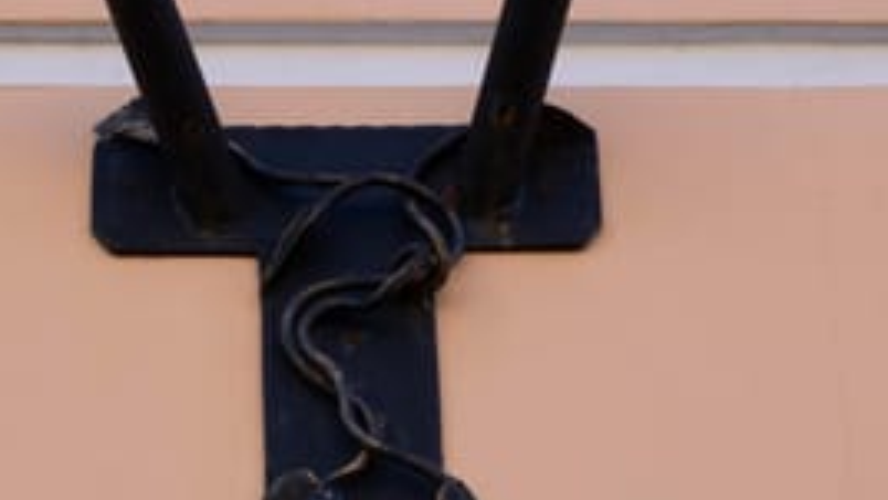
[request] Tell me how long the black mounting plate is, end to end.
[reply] I make the black mounting plate about 26 cm.
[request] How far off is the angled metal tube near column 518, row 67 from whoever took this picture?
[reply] It's about 190 cm away.
